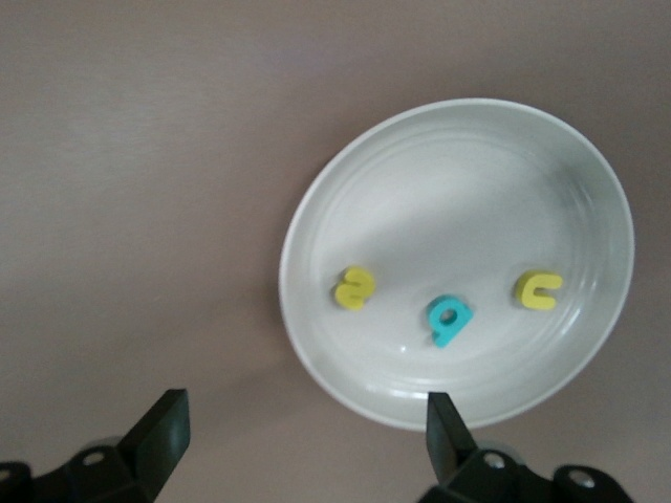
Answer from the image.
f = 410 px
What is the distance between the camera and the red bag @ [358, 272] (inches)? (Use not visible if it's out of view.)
not visible
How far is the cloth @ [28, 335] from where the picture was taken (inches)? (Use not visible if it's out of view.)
not visible
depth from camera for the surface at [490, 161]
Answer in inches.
The surface at [490, 161] appears at a camera distance of 8.7 inches.
